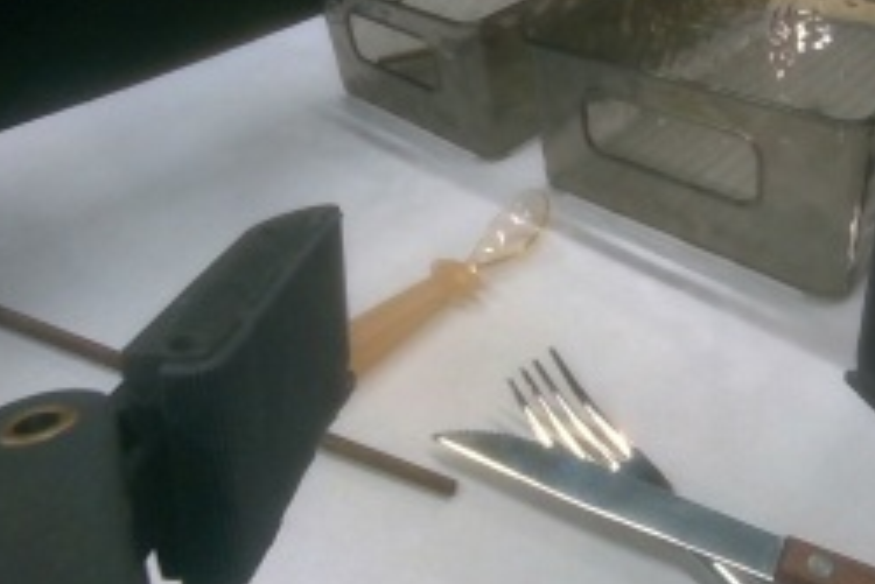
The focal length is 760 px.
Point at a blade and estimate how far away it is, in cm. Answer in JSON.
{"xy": [624, 501], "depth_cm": 21.5}
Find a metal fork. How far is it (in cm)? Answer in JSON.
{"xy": [575, 428], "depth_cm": 24.8}
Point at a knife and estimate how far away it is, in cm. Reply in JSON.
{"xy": [820, 575], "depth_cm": 18.6}
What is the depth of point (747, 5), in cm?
46.6
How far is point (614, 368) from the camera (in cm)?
26.8
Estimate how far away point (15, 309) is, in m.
0.338
